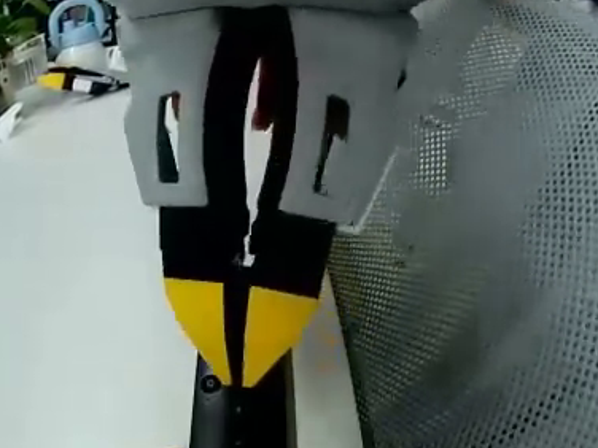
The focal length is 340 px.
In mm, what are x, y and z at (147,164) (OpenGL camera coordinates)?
(-43, 19, -89)

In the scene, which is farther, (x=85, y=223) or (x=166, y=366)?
(x=85, y=223)

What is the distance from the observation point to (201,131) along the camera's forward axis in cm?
8.6

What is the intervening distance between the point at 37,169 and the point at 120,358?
0.272 metres

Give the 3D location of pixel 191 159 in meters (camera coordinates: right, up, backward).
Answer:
(-0.029, 0.018, -0.088)

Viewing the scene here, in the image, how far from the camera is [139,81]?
0.273 ft

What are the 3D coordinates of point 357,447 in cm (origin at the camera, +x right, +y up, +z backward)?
(2.8, -9.1, -11.8)

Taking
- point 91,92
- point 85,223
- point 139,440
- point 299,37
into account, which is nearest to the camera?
point 299,37

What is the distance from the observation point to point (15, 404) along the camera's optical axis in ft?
0.325

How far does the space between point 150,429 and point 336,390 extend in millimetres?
85

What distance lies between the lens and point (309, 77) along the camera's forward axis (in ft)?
0.261

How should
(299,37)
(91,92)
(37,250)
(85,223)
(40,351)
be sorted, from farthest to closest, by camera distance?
(91,92)
(85,223)
(37,250)
(40,351)
(299,37)

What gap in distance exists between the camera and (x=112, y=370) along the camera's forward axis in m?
0.127

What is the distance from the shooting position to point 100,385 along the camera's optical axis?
120 millimetres

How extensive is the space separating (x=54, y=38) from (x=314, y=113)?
2.341ft

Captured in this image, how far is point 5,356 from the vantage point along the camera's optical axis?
0.117m

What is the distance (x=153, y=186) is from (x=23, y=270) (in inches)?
6.40

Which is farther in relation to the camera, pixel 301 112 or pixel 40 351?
pixel 40 351

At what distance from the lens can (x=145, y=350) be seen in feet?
0.457

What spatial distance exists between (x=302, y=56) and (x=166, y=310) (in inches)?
5.46

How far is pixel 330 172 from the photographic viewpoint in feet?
0.282

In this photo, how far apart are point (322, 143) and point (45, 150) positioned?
1.271 feet

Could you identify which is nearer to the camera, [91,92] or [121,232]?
[121,232]
